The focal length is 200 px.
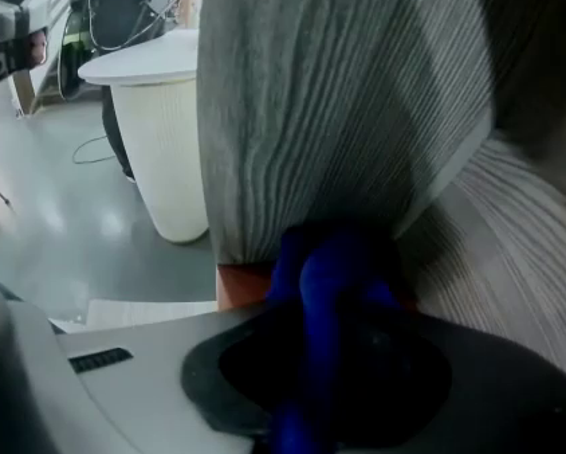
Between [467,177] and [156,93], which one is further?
[156,93]

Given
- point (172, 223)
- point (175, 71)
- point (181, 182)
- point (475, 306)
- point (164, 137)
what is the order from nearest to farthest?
1. point (475, 306)
2. point (175, 71)
3. point (164, 137)
4. point (181, 182)
5. point (172, 223)

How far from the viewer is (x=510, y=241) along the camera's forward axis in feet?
0.199

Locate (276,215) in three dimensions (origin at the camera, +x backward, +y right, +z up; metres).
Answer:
(-0.097, -0.003, 0.005)

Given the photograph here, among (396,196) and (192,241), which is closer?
(396,196)

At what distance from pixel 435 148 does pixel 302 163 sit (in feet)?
0.205

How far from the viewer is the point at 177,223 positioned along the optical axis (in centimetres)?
83.5

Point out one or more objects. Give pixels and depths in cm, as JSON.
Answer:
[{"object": "blue cloth", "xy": [330, 278], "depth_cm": 10.3}, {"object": "grey side wall", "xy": [338, 35], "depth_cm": 3.9}]

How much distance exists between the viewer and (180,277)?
873 mm

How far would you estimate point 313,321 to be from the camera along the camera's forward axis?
97 millimetres

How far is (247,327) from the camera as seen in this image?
7.6 centimetres

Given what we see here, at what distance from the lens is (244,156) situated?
70 millimetres

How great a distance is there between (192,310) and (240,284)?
0.356 m

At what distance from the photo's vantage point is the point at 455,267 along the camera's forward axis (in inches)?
3.61

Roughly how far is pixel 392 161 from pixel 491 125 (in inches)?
2.34

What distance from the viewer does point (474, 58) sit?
0.036m

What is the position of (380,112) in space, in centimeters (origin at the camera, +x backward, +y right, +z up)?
(-5.8, 3.3, 4.0)

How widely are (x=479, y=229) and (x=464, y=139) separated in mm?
49
